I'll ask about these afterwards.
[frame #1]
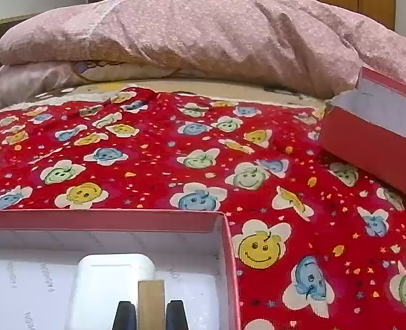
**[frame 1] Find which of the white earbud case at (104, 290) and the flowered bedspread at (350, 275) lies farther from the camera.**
The flowered bedspread

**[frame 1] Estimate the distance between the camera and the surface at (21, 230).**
Approximately 159 mm

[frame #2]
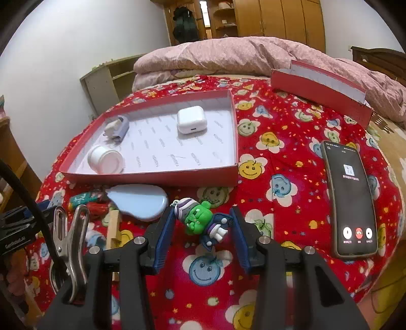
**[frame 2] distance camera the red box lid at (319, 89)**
Approximately 240 mm

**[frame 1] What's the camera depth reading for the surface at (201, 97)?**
Approximately 439 mm

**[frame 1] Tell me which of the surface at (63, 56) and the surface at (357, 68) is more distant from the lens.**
The surface at (63, 56)

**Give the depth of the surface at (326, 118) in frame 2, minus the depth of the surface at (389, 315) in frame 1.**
90 mm

